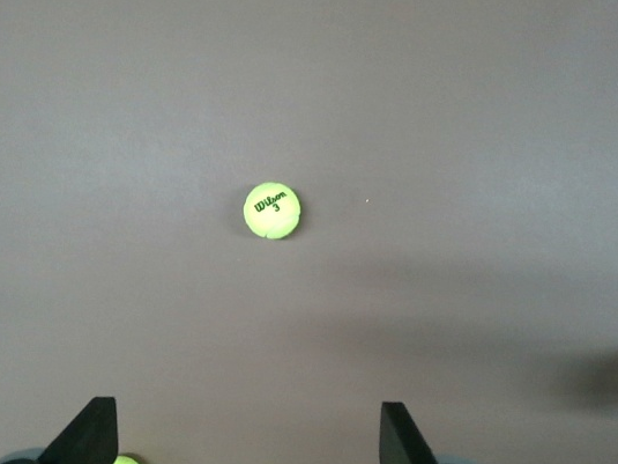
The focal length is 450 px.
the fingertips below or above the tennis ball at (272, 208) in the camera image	below
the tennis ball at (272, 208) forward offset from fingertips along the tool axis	14.5 in
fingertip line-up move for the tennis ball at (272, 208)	right: 0.1 in / up: 3.4 in
